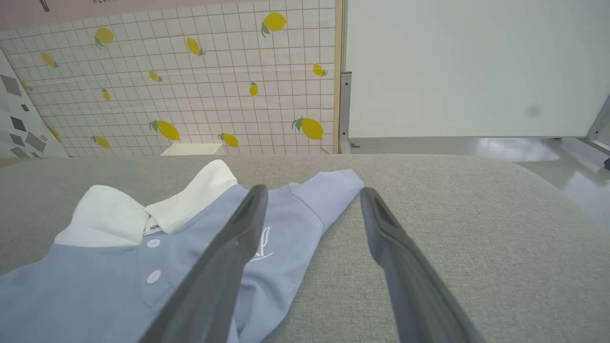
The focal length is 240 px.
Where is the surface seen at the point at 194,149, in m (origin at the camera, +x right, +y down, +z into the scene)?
(-0.452, -0.091, 0.948)

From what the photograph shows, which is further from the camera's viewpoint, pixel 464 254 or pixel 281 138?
pixel 281 138

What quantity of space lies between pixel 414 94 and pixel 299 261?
0.997 metres

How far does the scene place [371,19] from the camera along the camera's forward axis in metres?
0.836

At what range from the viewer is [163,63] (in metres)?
0.811

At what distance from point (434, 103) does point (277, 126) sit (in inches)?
26.47

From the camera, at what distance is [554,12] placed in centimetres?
77.5

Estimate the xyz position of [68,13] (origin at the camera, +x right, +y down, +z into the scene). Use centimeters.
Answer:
(-79.5, -53.5, 72.7)

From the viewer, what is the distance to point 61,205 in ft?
1.025

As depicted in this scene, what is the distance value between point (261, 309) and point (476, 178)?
0.349 m

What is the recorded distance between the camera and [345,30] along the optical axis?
32.16 inches

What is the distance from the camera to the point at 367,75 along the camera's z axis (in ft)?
3.113

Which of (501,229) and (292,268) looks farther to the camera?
(501,229)

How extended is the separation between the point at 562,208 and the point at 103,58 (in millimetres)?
1269

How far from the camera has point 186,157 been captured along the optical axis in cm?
42.8

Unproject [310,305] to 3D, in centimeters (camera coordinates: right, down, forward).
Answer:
(0.4, 10.9, 19.0)

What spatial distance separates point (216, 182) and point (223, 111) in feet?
2.255

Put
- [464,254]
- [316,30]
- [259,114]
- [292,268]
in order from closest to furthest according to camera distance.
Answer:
[292,268]
[464,254]
[316,30]
[259,114]

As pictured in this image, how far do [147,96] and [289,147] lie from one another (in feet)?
1.902

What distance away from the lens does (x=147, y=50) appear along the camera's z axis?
31.01 inches

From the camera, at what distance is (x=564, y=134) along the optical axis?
3.349 feet

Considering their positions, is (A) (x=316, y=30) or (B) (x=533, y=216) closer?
(B) (x=533, y=216)

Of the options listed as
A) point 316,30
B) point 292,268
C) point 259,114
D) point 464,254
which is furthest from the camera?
point 259,114
